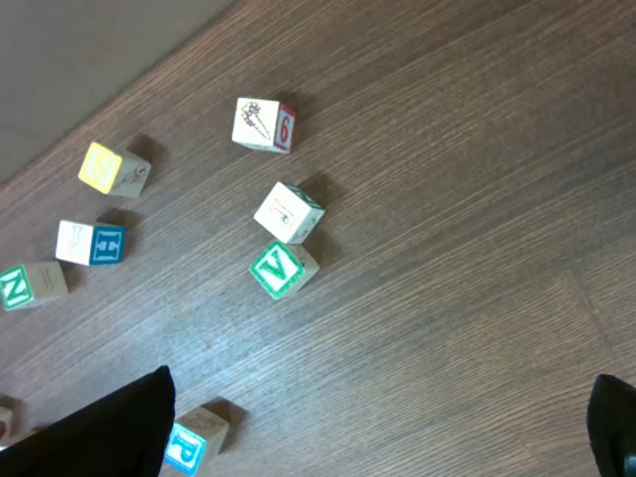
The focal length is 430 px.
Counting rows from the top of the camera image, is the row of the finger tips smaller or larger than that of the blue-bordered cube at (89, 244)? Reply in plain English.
The row number is larger for the finger tips.
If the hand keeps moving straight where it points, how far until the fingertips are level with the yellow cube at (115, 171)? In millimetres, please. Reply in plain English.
Moving straight along its axis, the tool tip reaches the level of the yellow cube at (115, 171) after 223 millimetres.
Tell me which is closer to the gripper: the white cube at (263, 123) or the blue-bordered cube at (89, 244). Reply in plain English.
Relative to the fingertips, the closer of the white cube at (263, 123) and the blue-bordered cube at (89, 244) is the white cube.
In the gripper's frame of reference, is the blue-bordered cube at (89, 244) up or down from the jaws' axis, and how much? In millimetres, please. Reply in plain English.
For the arm to point straight at the blue-bordered cube at (89, 244), its up/down shift in gripper coordinates is 62 millimetres down.
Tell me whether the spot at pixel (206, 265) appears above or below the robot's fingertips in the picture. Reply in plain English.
The spot at pixel (206, 265) appears above the robot's fingertips in the picture.
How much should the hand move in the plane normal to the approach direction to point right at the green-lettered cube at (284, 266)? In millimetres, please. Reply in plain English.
The in-plane displacement from the gripper axis to the green-lettered cube at (284, 266) amounts to 64 millimetres to the left and 62 millimetres down.
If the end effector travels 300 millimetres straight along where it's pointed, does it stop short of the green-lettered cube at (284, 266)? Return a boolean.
False
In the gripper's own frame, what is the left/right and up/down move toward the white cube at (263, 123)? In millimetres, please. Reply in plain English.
Aligning the claw with the white cube at (263, 123) in gripper coordinates takes 79 millimetres to the left and 22 millimetres up.
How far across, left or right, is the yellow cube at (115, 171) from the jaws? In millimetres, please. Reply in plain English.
I need to move sideways to line up with the yellow cube at (115, 171), and the move is 191 millimetres to the left.
